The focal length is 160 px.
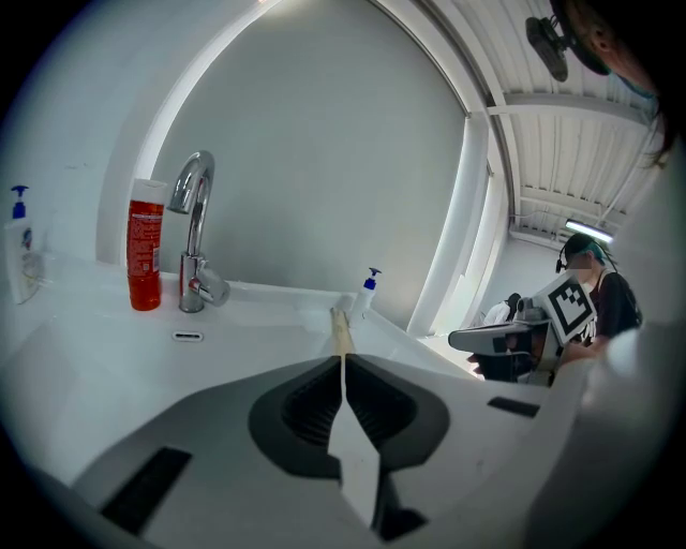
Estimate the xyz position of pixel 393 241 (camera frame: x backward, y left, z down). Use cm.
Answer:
(-82.1, -26.7, -17.5)

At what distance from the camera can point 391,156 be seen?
64.1cm

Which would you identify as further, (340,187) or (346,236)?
(346,236)

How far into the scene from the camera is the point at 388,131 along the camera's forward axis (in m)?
0.584

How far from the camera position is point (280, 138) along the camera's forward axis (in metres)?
0.388

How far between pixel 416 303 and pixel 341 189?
1054 millimetres

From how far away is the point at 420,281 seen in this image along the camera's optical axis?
45.11 inches

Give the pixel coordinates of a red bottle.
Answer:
(145, 258)

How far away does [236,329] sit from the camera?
267 millimetres

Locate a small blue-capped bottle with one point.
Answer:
(19, 248)

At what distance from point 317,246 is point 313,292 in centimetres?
18.9

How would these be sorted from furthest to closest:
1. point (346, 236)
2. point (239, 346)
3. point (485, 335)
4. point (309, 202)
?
point (346, 236) → point (309, 202) → point (239, 346) → point (485, 335)

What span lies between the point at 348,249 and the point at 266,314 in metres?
0.431

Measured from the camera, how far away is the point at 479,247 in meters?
1.726

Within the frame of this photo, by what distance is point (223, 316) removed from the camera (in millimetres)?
274

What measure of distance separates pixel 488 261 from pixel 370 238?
6.510 feet

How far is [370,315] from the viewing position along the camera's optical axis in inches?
20.58

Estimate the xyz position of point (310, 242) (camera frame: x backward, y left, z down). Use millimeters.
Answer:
(-561, 117, -114)

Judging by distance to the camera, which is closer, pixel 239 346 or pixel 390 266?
pixel 239 346
